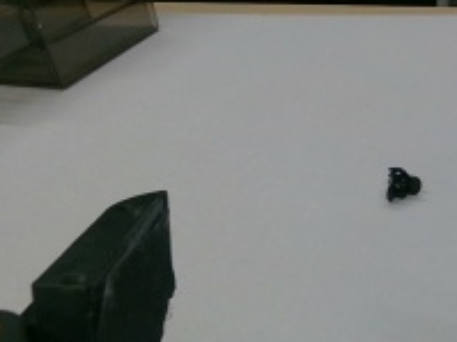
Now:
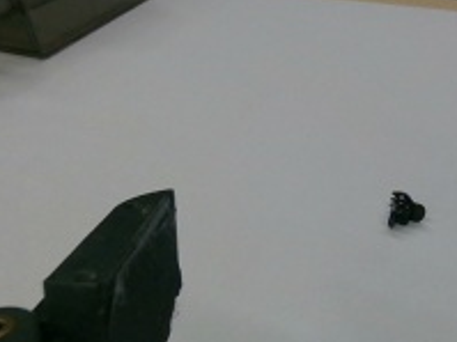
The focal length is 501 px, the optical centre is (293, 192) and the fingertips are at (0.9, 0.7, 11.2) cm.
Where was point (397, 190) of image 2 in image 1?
[393, 166]
